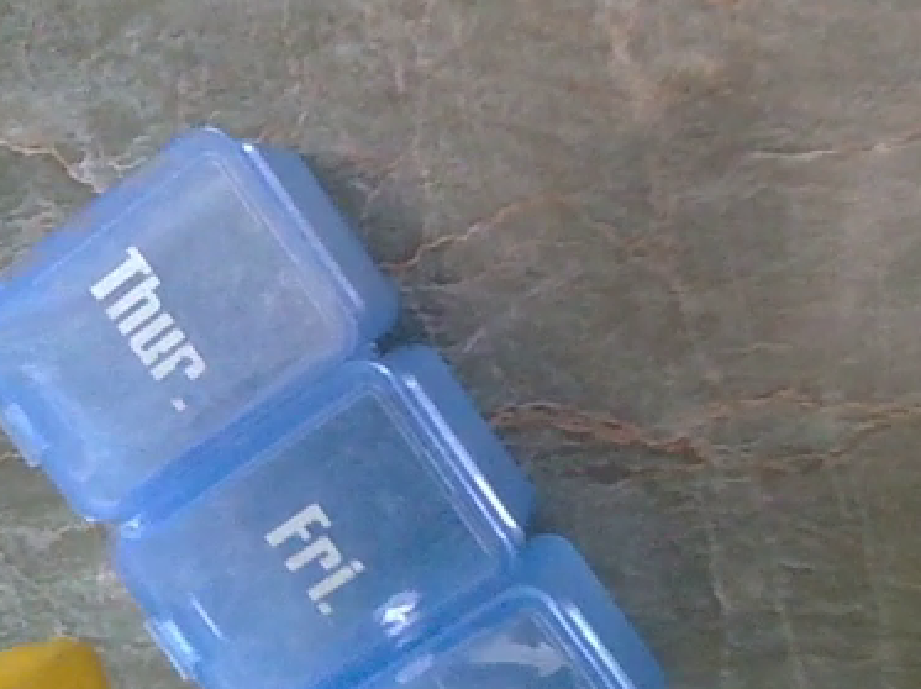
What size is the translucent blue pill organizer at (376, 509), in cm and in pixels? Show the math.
Real size: about 4.3 cm
Opposite edges: (166, 651), (485, 423)
Size in pixels = sqrt((485 - 166)^2 + (651 - 423)^2) = 392 px
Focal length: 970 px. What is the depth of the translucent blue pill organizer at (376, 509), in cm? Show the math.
Distance from the camera = focal length * real size / size in pixels = 970 * 4.3 / 392 = 10.6 cm
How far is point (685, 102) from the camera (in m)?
0.114
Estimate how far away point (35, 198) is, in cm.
12.3
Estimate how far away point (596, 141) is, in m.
0.116
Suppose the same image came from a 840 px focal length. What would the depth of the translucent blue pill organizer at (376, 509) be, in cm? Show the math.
Distance from the camera = focal length * real size / size in pixels = 840 * 4.3 / 392 = 9.2 cm
